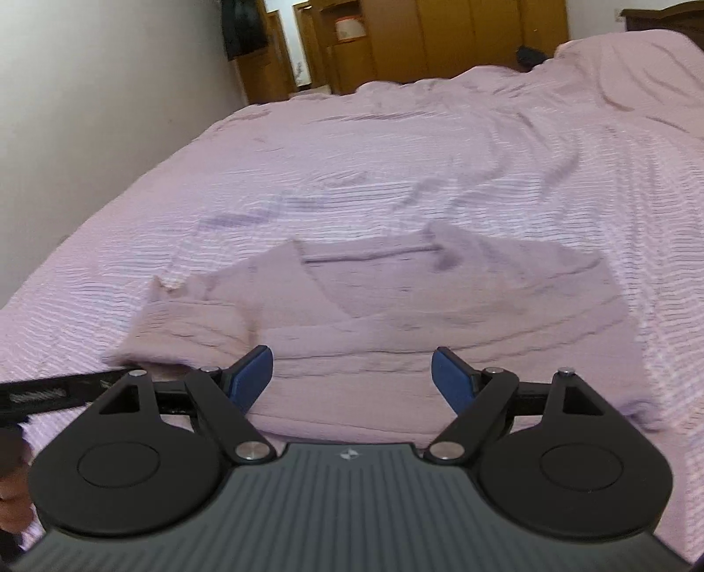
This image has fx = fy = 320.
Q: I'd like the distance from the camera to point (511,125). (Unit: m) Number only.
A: 0.618
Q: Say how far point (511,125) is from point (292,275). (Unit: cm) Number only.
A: 61.0
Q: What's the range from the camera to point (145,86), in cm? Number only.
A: 166.9
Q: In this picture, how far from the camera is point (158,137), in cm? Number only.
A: 189.0
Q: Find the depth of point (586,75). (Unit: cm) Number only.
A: 78.5
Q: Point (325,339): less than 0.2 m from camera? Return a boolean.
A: false
